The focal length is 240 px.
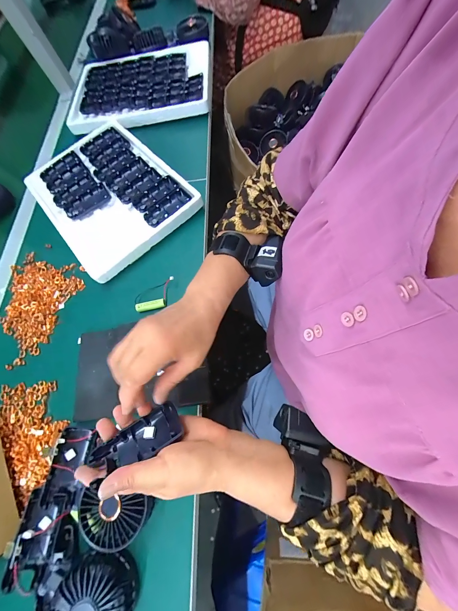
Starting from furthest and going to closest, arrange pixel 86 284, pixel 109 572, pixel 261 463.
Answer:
pixel 86 284
pixel 109 572
pixel 261 463

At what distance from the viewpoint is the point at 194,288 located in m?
0.280

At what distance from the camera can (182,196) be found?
468 millimetres

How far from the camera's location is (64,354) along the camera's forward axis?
1.347 ft

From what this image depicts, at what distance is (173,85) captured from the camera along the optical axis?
0.568 metres

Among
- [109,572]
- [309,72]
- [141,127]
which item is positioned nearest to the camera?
[109,572]

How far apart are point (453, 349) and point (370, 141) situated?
156mm

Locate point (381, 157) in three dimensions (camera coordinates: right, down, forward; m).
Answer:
(0.111, -0.107, 0.176)

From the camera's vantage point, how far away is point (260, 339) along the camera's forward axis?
3.558 ft

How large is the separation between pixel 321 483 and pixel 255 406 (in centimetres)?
30.6

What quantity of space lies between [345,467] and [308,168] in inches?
12.58

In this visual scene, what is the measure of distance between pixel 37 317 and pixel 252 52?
41.12 inches

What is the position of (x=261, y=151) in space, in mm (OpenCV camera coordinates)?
(106, -495, 785)

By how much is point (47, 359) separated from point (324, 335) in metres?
0.440

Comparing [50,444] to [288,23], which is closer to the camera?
[50,444]

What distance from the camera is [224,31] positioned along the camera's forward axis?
800 millimetres

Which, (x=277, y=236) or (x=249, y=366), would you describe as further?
(x=249, y=366)

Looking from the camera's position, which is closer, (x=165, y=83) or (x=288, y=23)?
(x=165, y=83)

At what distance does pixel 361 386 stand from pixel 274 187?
0.856 feet

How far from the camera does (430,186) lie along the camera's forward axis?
0.144 m

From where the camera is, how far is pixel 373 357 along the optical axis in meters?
0.184

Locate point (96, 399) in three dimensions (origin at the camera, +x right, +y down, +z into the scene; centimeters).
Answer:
(-20.0, 14.1, 36.7)

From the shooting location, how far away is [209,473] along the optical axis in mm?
216
